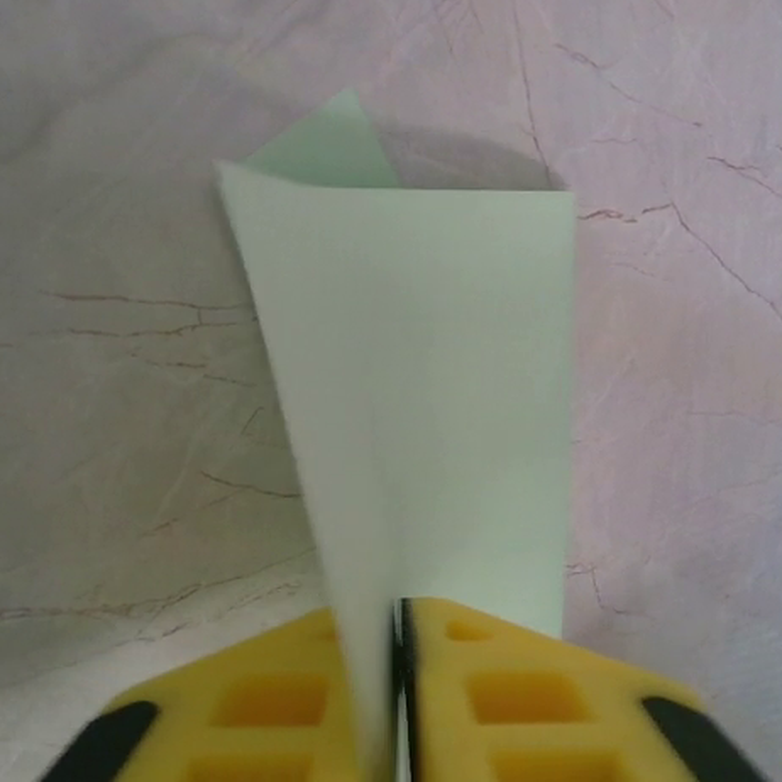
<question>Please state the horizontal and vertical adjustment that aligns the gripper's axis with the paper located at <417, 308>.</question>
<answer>0.2 inches right and 1.3 inches up.</answer>
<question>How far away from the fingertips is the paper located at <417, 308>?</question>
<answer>2.1 inches.</answer>
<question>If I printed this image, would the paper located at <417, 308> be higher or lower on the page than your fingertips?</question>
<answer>Higher.</answer>
